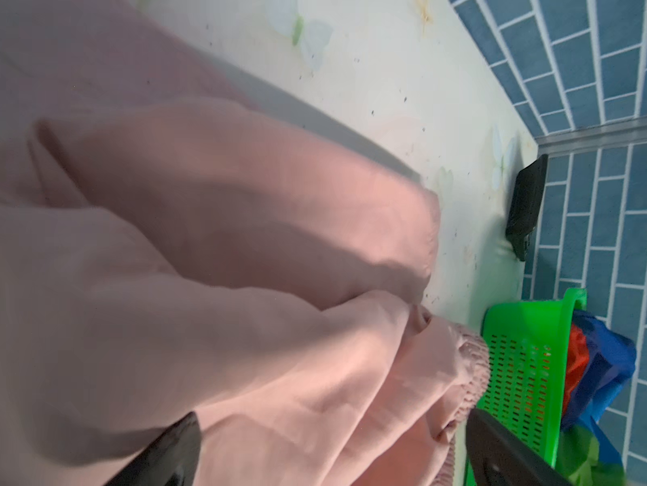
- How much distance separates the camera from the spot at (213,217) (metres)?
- From the viewpoint of this photo, the spot at (213,217) is 0.123 metres away.
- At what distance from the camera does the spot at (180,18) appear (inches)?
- The camera is separated from the spot at (180,18) by 4.7 inches.
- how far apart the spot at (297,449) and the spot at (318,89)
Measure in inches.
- The actual distance between the spot at (297,449) and the spot at (318,89) is close to 7.1 inches.
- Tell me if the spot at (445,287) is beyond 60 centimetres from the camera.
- No
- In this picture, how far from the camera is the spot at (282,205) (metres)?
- The spot at (282,205) appears at a camera distance of 0.142 metres.
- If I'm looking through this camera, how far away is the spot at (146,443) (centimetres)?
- The camera is separated from the spot at (146,443) by 7.8 centimetres.
